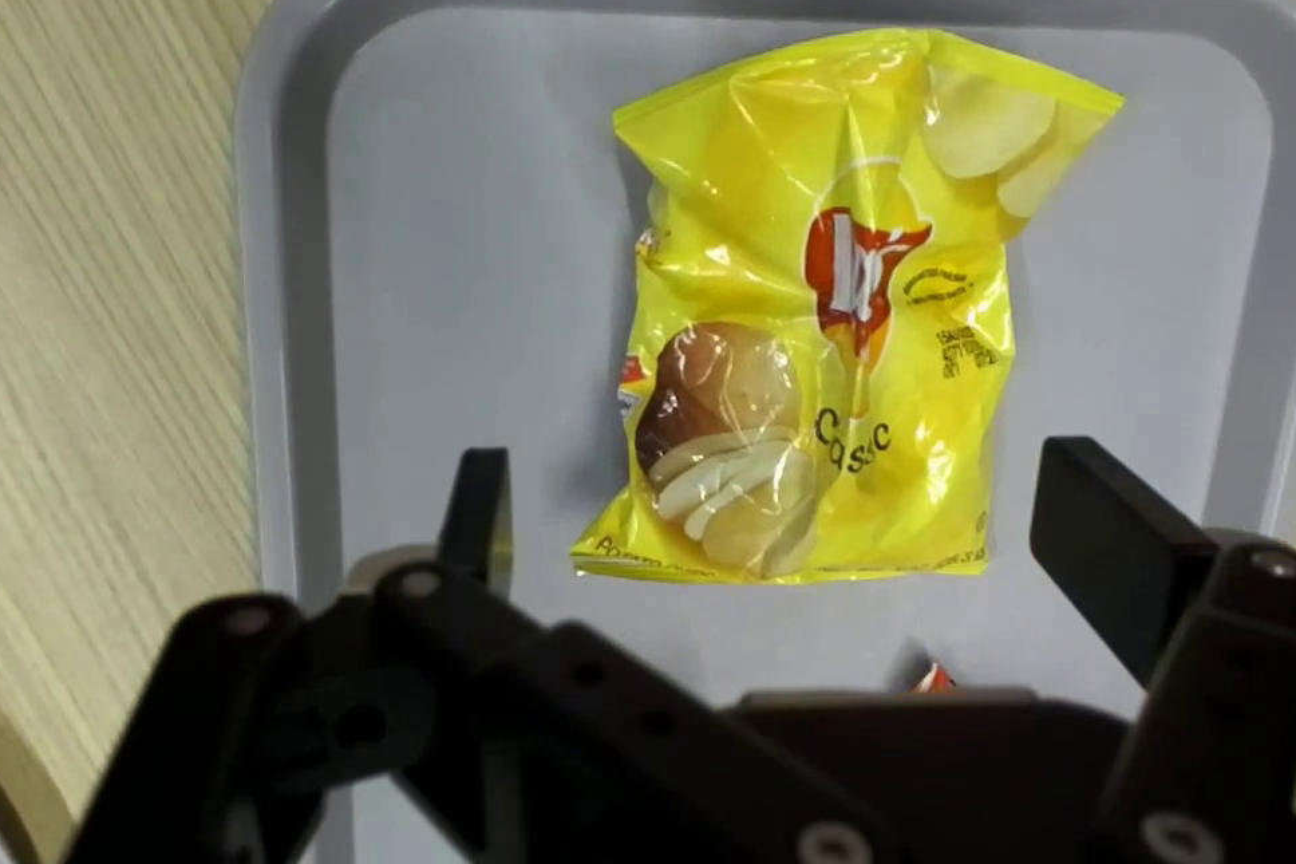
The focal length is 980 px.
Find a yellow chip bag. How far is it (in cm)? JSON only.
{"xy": [857, 156], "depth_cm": 22.1}
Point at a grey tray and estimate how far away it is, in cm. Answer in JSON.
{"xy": [441, 185], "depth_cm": 26.5}
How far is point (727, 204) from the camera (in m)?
0.230
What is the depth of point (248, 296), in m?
0.255
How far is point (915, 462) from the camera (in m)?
0.255
